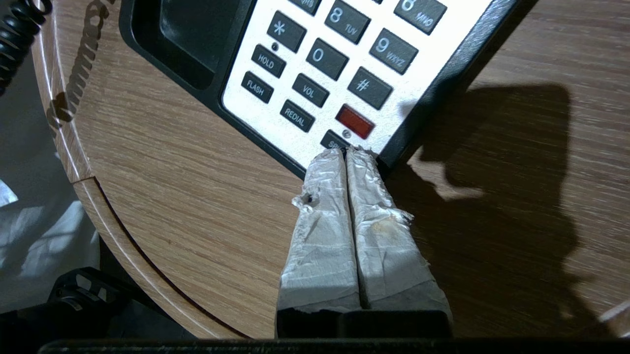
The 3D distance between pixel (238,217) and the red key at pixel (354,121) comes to 102 millimetres.
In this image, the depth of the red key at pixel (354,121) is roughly 117 millimetres.
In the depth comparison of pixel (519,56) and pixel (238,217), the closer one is pixel (519,56).
